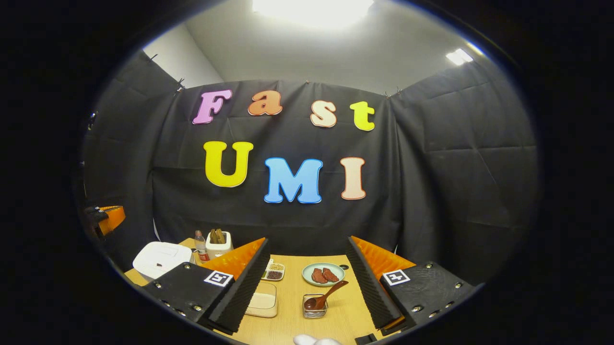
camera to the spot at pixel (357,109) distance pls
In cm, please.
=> Around 105.2 cm.
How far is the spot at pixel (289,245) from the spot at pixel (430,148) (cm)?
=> Around 108.6 cm.
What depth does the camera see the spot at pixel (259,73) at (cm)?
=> Around 201.8 cm.
